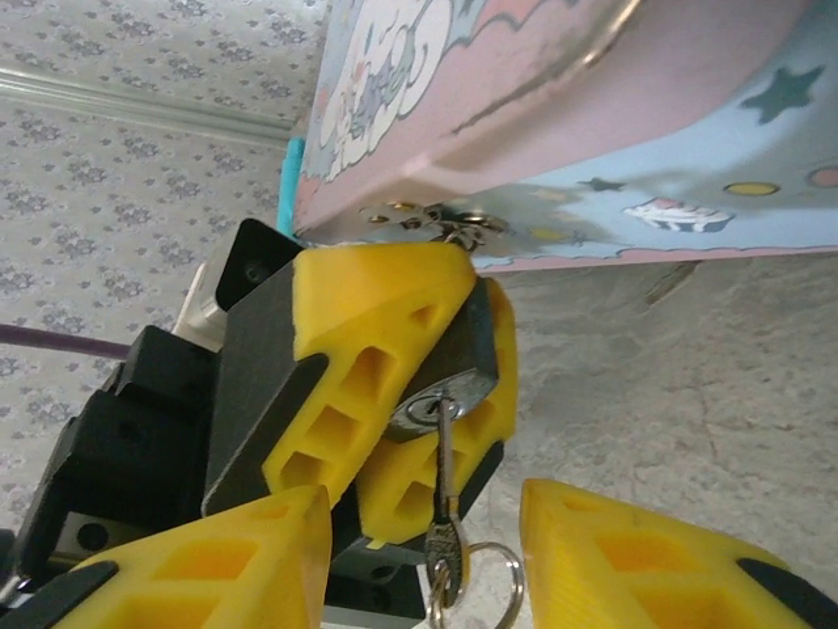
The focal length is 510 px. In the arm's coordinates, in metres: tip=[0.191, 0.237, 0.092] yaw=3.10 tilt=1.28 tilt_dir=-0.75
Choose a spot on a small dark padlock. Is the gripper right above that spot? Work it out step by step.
Small dark padlock: pixel (470, 343)
Spot straight below the gripper: (728, 485)
Error right in the picture ≈ 0.005 m, ignoring height (the point only appears left of the landing spot because of the viewpoint)
Error up in the picture ≈ 0.030 m
Picture right, in the arm's axes = (cos(yaw), sin(yaw)) = (cos(3.10), sin(3.10)) = (-0.999, 0.042)
Picture up, in the arm's axes = (-sin(yaw), cos(yaw)) = (-0.042, -0.999)
Move = error right × picture right + error up × picture up = 0.005 × (-0.999, 0.042) + 0.030 × (-0.042, -0.999) = (-0.006, -0.030) m
Goal = tip + move = (0.191, 0.237) + (-0.006, -0.030) = (0.185, 0.207) m
Distance to move = √((-0.006)² + (-0.030)²) = 0.031 m
Lined up (within 0.02 m)? 0.031 ≥ 0.02, so no
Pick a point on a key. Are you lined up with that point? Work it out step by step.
Key: pixel (444, 452)
Spot straight below the gripper: (728, 485)
Error right in the picture ≈ -0.009 m
Error up in the picture ≈ 0.010 m
Picture right, in the arm's axes = (cos(yaw), sin(yaw)) = (cos(3.10), sin(3.10)) = (-0.999, 0.042)
Picture up, in the arm's axes = (-sin(yaw), cos(yaw)) = (-0.042, -0.999)
Move = error right × picture right + error up × picture up = -0.009 × (-0.999, 0.042) + 0.010 × (-0.042, -0.999) = (0.009, -0.010) m
Goal = tip + move = (0.191, 0.237) + (0.009, -0.010) = (0.200, 0.227) m
Distance to move = √(0.009² + (-0.010)²) = 0.013 m
Lined up (within 0.02 m)? 0.013 < 0.02, so yes
